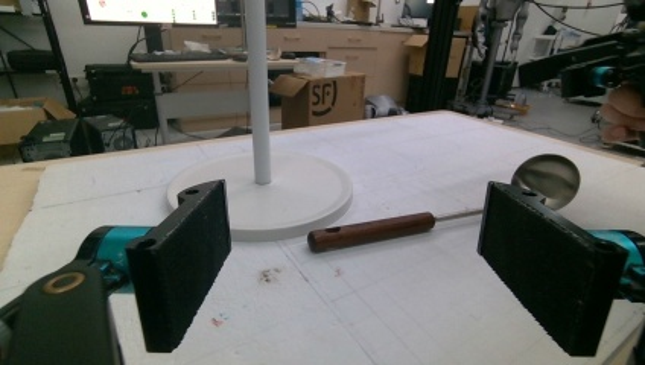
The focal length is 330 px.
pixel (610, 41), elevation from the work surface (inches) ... 7
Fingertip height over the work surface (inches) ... 5
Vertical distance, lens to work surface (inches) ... 7
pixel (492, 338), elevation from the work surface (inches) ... 0
